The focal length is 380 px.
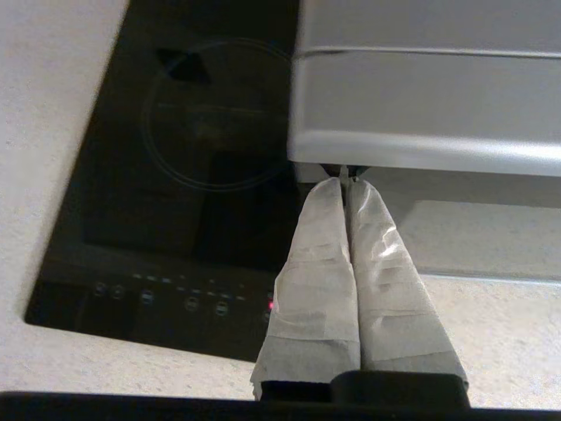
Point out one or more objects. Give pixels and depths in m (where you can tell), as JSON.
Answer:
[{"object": "microwave", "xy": [487, 100]}, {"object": "black mat", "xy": [194, 175], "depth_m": 0.363}]

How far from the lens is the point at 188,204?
35.7cm

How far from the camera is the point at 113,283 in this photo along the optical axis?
353 millimetres

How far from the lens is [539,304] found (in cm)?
30.0

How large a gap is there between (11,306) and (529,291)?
46.7 cm

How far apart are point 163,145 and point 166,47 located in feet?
0.36

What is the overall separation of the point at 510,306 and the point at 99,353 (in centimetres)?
35.9

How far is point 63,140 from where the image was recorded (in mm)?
401

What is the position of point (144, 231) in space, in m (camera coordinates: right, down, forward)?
(-0.126, 0.020, 0.359)

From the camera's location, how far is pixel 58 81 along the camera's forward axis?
420 mm

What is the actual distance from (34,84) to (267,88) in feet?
0.85

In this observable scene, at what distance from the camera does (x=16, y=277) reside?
37.3 cm

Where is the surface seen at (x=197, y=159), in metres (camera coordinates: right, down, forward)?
(-0.078, -0.049, 0.367)

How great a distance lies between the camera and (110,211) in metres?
0.37

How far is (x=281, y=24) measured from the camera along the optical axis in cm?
38.9
